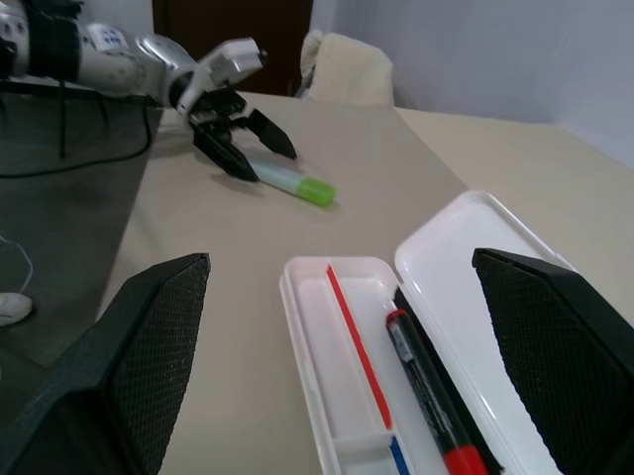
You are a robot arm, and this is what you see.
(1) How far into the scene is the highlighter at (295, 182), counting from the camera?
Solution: About 15.5 in.
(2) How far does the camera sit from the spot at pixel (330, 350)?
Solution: About 10.1 in.
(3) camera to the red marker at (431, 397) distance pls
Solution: About 8.7 in.
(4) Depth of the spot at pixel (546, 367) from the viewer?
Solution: About 2.9 in.
